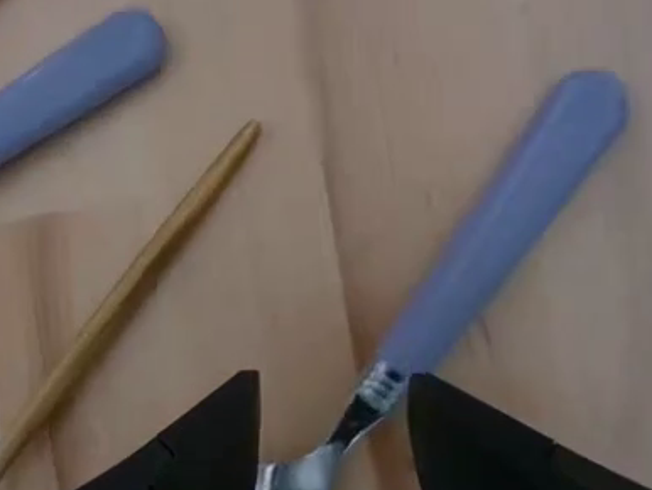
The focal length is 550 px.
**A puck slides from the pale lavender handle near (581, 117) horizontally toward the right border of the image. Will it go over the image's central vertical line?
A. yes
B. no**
B

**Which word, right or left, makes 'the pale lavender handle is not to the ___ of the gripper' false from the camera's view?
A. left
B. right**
B

